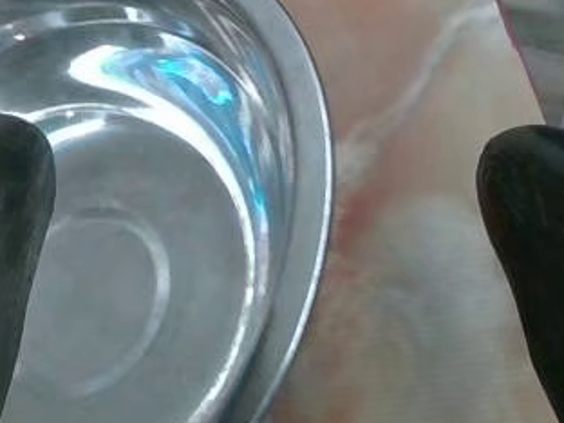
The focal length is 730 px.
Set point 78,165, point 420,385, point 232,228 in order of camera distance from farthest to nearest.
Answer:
1. point 78,165
2. point 232,228
3. point 420,385

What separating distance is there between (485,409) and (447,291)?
23mm

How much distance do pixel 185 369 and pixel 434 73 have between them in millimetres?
88

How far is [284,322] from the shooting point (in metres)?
0.108

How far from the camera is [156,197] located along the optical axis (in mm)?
177

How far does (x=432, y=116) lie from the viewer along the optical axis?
6.56 inches

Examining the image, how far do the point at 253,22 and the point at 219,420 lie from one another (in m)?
0.072

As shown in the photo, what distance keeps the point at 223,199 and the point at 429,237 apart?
4.8cm

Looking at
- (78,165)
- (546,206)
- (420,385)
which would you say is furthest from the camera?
(78,165)

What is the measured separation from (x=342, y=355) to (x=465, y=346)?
0.023 meters

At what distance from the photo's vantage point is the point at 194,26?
0.528 ft

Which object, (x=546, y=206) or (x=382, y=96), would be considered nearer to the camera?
(x=546, y=206)

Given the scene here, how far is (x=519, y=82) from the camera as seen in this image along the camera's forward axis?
0.164 meters

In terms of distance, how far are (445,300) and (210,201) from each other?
0.058 meters

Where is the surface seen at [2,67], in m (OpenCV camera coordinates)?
(-0.075, -0.038, 0.184)

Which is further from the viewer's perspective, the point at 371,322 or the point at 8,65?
the point at 8,65

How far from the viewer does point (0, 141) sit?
86mm

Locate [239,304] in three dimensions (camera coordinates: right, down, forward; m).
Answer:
(-0.010, 0.020, 0.160)

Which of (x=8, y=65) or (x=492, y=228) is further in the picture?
(x=8, y=65)

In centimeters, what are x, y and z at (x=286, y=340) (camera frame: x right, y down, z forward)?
(0.0, 1.8, 10.7)

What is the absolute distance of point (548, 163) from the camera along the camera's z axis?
8.8 centimetres

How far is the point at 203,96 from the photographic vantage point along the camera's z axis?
175mm

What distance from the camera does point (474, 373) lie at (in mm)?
140
